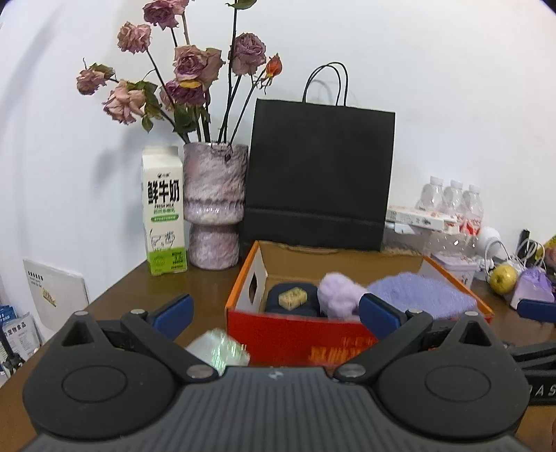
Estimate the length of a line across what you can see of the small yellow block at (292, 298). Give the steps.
Physical span ≈ 3.8 cm
Edges: (279, 305), (306, 292)
Apparent span = sqrt((306 - 279)^2 + (305 - 292)^2) = 30 px
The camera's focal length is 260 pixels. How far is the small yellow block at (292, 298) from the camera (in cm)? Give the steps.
Depth = focal length * physical span / apparent span = 260 * 3.8 / 30 = 32.9 cm
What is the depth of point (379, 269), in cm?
45.1
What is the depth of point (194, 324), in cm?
31.7
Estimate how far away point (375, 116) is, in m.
0.391
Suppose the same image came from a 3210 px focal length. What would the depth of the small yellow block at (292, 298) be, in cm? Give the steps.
Depth = focal length * physical span / apparent span = 3210 * 3.8 / 30 = 406.6 cm
